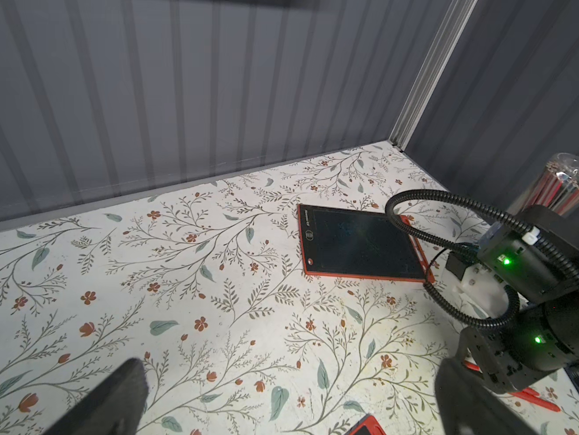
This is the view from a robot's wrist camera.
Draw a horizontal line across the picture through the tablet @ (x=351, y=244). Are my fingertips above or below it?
below
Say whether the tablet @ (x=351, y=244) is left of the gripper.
nope
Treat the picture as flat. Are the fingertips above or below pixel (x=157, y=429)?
above
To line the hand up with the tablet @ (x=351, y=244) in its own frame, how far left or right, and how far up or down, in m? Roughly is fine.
0.11 m to the right, 0.20 m down
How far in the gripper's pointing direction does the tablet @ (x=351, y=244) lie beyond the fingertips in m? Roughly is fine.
approximately 0.36 m
